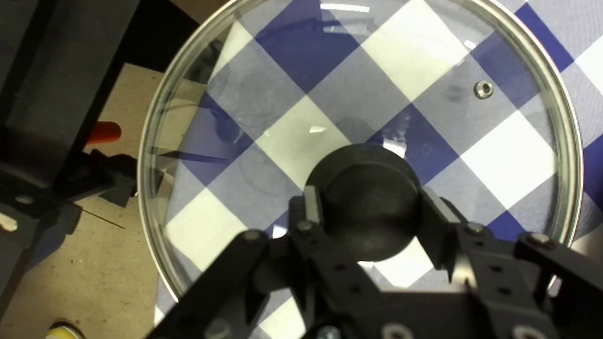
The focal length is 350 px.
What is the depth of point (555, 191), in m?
0.198
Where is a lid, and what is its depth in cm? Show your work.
Location: (421, 76)
Edges: (139, 158), (568, 99)
Apparent size = √((568 - 139)² + (158 - 99)²) = 433 px
True size ≈ 24.4 cm
Depth = focal length · true size / apparent size = 350 · 24.4 / 433 = 19.7 cm
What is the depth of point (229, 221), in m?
0.215
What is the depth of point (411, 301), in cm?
9.2
